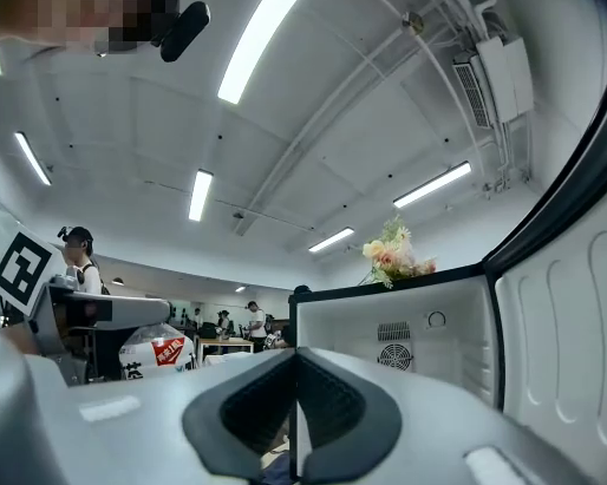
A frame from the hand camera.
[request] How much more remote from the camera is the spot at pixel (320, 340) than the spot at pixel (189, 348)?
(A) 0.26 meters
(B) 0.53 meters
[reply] (A)
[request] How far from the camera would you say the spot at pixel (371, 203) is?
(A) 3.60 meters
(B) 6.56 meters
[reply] (A)
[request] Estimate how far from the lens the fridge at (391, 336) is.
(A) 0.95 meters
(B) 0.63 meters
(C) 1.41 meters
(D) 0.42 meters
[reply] (D)
